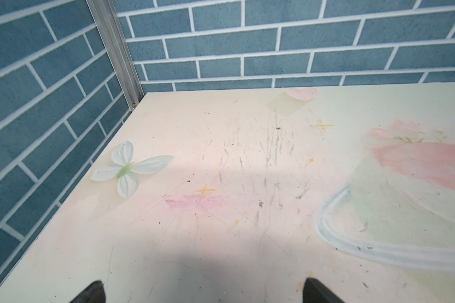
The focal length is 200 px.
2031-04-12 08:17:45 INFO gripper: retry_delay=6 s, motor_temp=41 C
1. So is the pale printed butterfly @ <128, 169> left of the fingers, or right of them? Tell me briefly.
The answer is left.
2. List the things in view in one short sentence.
There is a pale surface with faded pastel prints and dark scuff marks, blue brick-patterned walls, a grey corner strip and two dark gripper tips.
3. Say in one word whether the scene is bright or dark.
Bright
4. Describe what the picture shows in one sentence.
A scuffed, pale surface with faded pastel designs sits against walls with a blue brick pattern and white lines, with two dark tips at the bottom edge.
5. Quick check: fingertips to the pale printed butterfly @ <128, 169>, along the approach axis, how far? Tell me briefly.
The pale printed butterfly @ <128, 169>: 8.0 in.
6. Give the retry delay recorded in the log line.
The retry delay is 6 s.
